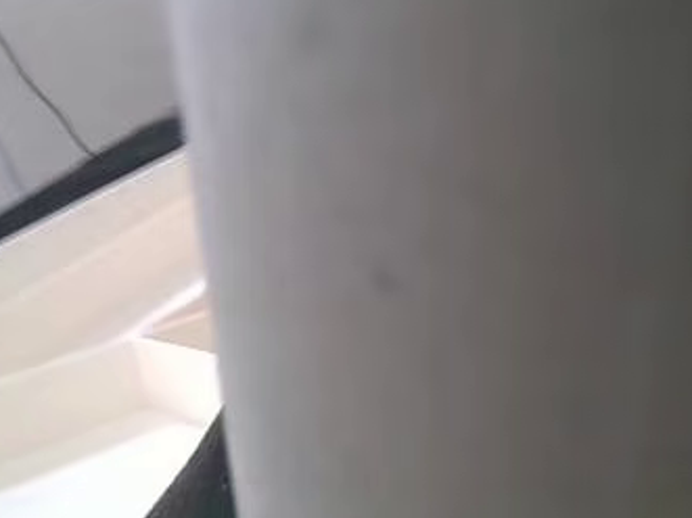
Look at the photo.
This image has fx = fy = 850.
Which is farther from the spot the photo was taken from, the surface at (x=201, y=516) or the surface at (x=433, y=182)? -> The surface at (x=201, y=516).
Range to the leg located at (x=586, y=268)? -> About 46 millimetres.
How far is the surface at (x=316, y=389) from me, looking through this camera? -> About 55 millimetres.
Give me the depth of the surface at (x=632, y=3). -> About 40 millimetres.
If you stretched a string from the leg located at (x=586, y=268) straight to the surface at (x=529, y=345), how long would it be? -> About 6 millimetres.
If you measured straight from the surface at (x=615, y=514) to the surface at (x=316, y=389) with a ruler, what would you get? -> About 20 millimetres.
